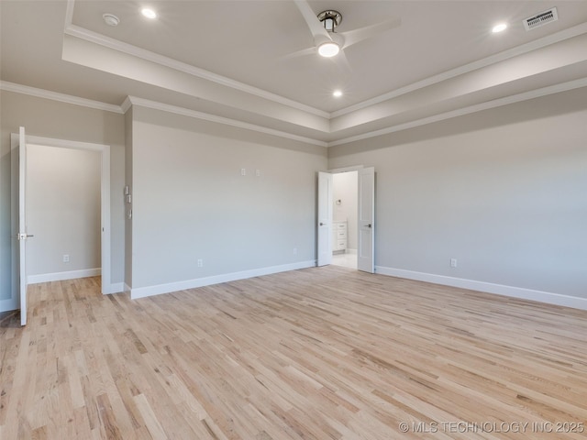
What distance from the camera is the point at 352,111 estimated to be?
529 cm

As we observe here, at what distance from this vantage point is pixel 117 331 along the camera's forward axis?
116 inches

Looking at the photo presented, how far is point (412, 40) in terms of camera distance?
10.6ft

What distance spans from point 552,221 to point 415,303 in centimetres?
211

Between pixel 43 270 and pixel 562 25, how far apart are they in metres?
8.03

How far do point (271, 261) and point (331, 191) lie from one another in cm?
225

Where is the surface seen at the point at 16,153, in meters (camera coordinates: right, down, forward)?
(-3.54, -0.85, 3.62)

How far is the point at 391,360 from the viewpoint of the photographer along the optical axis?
93.2 inches

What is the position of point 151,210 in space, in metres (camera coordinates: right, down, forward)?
(-2.09, -0.14, 4.17)

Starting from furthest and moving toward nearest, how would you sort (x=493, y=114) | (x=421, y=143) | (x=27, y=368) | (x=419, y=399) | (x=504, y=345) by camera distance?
(x=421, y=143)
(x=493, y=114)
(x=504, y=345)
(x=27, y=368)
(x=419, y=399)

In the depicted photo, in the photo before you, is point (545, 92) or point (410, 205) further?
point (410, 205)

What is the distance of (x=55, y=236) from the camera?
509 centimetres

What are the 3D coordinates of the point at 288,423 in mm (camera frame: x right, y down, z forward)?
(-30, 1200, 1672)

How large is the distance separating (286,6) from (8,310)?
191 inches

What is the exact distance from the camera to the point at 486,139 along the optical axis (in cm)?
429

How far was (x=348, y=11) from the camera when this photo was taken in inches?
108

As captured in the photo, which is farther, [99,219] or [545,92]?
[99,219]

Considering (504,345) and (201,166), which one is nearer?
(504,345)

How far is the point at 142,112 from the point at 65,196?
2.56 metres

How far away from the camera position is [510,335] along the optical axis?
2.85m

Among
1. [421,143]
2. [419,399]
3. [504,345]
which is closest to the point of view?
[419,399]

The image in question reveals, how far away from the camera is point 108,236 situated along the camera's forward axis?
13.9 ft

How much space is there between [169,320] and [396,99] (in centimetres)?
462
